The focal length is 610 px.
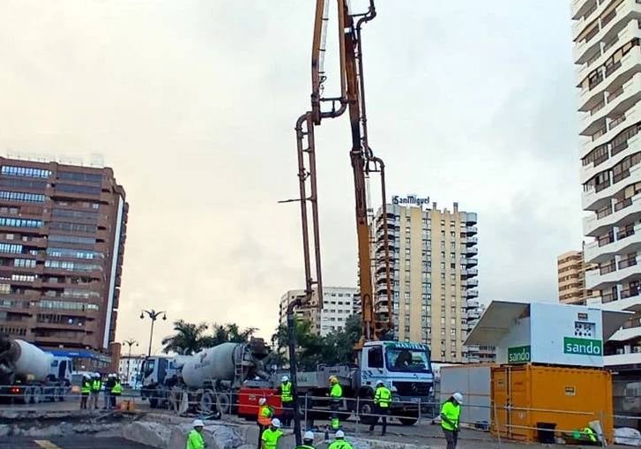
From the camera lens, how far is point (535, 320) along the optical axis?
17862 millimetres

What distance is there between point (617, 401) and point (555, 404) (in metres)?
5.15

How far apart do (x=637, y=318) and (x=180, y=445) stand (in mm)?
37625

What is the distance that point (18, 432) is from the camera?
19180 millimetres

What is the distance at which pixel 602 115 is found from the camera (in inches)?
1937

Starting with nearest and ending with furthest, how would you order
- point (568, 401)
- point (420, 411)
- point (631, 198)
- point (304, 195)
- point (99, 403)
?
point (568, 401) < point (420, 411) < point (304, 195) < point (99, 403) < point (631, 198)

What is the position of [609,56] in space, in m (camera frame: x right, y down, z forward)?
(22.83, -13.20, 49.28)

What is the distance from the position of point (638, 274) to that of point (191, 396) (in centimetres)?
3424

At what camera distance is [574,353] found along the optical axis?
18.2 metres

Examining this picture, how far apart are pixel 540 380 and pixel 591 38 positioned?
46115 millimetres

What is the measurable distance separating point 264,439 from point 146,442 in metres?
8.77

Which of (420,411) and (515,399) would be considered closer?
(515,399)

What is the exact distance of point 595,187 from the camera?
4982 centimetres

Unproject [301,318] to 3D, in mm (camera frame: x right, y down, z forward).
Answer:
(-2552, 12135, 77535)

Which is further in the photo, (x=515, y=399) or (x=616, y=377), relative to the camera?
(x=616, y=377)

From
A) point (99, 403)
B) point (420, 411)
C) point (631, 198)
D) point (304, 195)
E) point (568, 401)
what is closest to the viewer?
point (568, 401)

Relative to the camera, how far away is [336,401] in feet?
55.3

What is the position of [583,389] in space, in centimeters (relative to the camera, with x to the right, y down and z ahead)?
(624, 394, 1455)

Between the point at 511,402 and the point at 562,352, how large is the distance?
170 inches

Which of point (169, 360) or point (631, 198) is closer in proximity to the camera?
point (169, 360)

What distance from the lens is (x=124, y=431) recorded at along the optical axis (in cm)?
1987

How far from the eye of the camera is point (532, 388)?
14108mm

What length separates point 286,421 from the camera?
53.5ft
